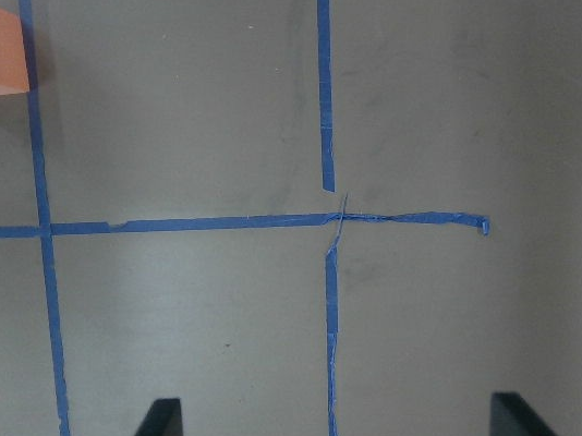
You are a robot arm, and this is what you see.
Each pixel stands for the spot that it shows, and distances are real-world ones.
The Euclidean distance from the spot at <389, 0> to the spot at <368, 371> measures 0.31 m.
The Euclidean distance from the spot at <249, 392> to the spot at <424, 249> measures 0.20 m.
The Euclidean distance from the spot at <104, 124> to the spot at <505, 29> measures 0.34 m.
